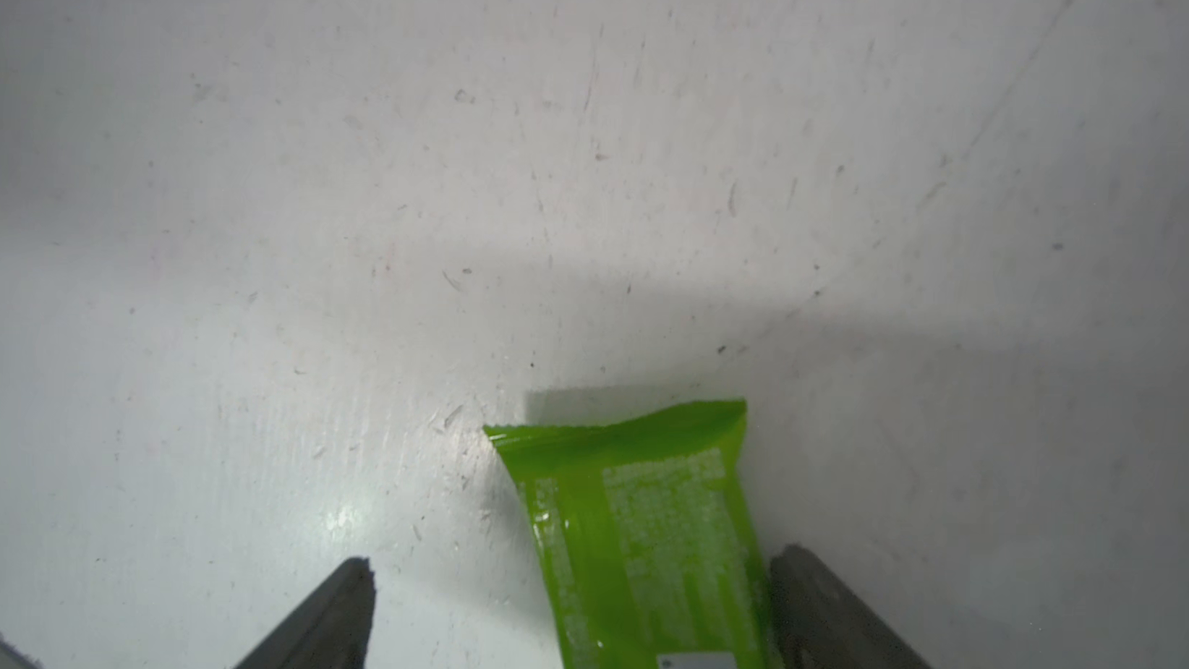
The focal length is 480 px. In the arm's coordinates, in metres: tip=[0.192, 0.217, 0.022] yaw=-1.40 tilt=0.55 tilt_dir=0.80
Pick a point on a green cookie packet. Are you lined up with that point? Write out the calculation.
Green cookie packet: at (630, 493)
Where the gripper would land: (557, 572)
Error right in the image ≈ 0.013 m
Error up in the image ≈ 0.016 m
Image right, in the arm's axes = (cos(yaw), sin(yaw)) = (cos(-1.40), sin(-1.40)) = (0.170, -0.985)
Image up, in the arm's axes = (-sin(yaw), cos(yaw)) = (0.985, 0.170)
Move = error right × image right + error up × image up = 0.013 × (0.170, -0.985) + 0.016 × (0.985, 0.170) = (0.018, -0.010) m
New position = tip + move = (0.192, 0.217) + (0.018, -0.010) = (0.210, 0.207) m
Length of the move = √(0.018² + (-0.010)²) = 0.021 m
Lined up (within 0.02 m)? 0.021 ≥ 0.02, so no
